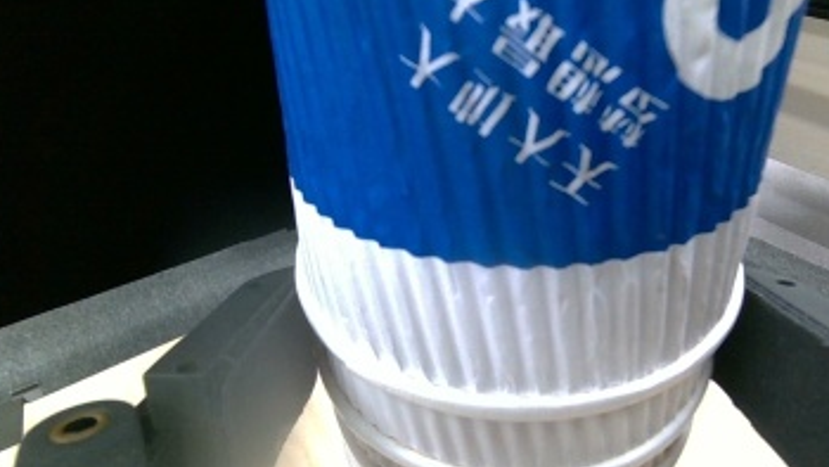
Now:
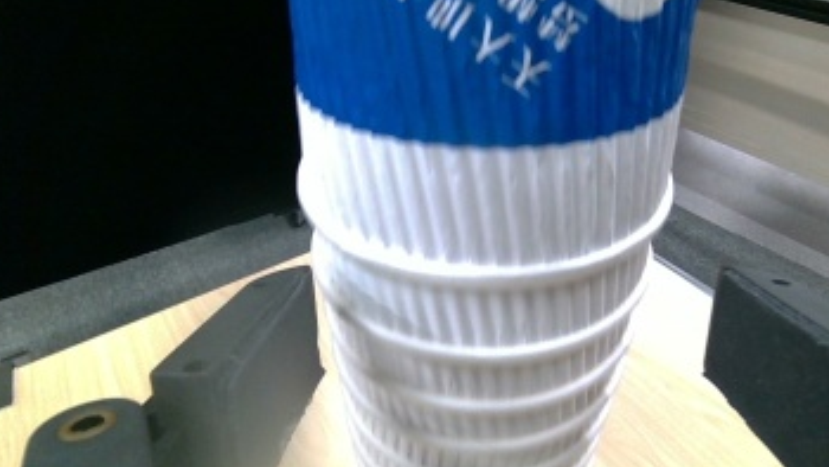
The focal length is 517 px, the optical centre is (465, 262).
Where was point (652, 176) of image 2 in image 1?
[729, 272]
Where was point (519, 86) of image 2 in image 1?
[574, 191]
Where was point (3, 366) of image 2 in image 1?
[14, 400]
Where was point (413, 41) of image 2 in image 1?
[432, 135]
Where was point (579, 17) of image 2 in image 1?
[656, 105]
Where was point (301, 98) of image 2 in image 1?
[293, 184]
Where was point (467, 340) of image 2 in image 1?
out of view
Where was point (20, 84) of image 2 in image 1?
[36, 107]
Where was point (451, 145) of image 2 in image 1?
[482, 263]
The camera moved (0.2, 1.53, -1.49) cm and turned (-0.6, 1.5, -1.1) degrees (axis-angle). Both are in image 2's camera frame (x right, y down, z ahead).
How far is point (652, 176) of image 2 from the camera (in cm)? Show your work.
Same point in image 1: (729, 272)
Lens distortion: small
Without the rotation = (729, 272) rotated by (0.6, -1.5, 1.1) degrees = (712, 271)
Shift in y = 271 − 176 = 95 px
Pixels from centre = 271 − 262 = 9 px
Depth = (focal length × move down − pixels from centre × move ahead) / shift = (517 × 1.53 − 9 × (-1.49)) / 95 = (791.01 − (-13.41)) / 95 = 804.42 / 95 = 8.5 cm
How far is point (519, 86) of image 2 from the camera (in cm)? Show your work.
Same point in image 1: (574, 191)
Lens distortion: small
Without the rotation = (574, 191) rotated by (0.6, -1.5, 1.1) degrees = (561, 188)
Shift in y = 188 − 86 = 102 px
Pixels from centre = 188 − 262 = -74 px
Depth = (focal length × move down − pixels from centre × move ahead) / shift = (517 × 1.53 − (-74) × (-1.49)) / 102 = (791.01 − 110.26) / 102 = 680.75 / 102 = 6.7 cm
